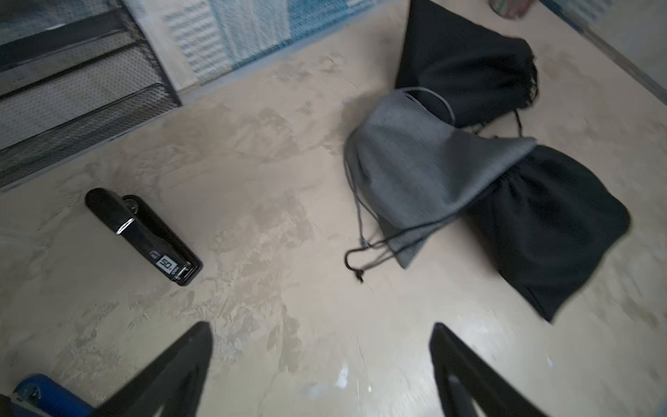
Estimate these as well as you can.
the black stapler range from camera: 28 cm
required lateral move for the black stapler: Left
